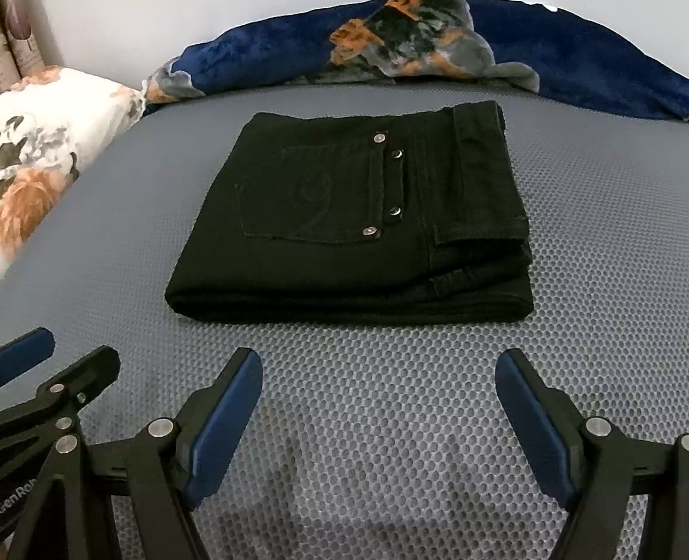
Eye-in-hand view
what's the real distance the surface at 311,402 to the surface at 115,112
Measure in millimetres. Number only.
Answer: 638
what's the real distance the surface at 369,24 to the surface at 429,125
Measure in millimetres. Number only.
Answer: 249
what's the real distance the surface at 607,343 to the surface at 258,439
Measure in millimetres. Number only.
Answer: 232
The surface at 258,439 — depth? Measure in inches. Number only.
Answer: 8.0
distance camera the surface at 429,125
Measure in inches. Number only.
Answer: 10.9
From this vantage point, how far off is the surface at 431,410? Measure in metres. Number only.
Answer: 0.198
